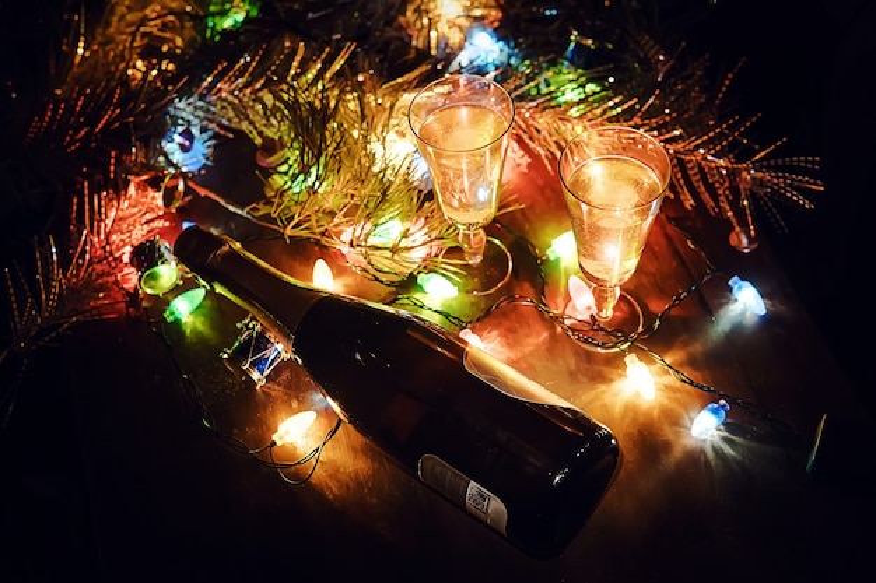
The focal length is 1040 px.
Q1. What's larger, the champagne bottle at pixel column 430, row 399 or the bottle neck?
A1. The champagne bottle

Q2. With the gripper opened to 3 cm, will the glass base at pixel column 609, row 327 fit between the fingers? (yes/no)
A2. No

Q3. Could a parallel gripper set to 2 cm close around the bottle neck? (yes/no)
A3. No

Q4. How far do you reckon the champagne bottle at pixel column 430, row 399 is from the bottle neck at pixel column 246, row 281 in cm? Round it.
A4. Approx. 15 cm

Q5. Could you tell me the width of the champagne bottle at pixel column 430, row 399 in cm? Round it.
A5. Approx. 8 cm

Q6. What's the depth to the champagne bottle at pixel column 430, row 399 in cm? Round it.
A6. Approx. 59 cm

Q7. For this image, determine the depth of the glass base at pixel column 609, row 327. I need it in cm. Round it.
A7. Approx. 67 cm

